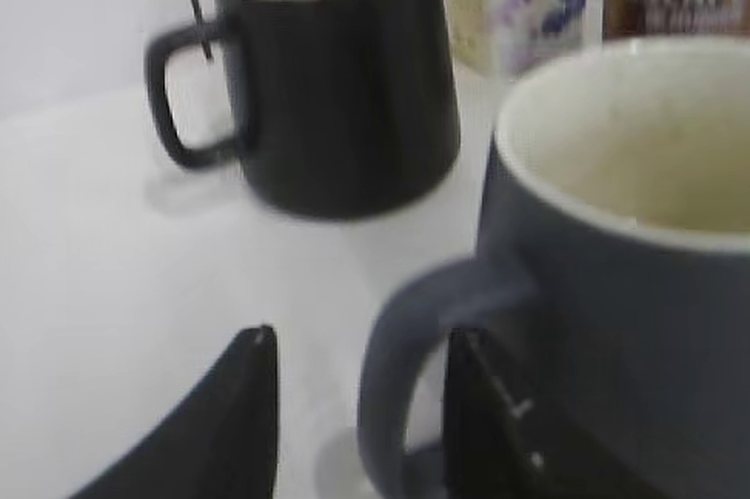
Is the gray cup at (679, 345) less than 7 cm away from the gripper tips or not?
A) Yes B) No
A) Yes
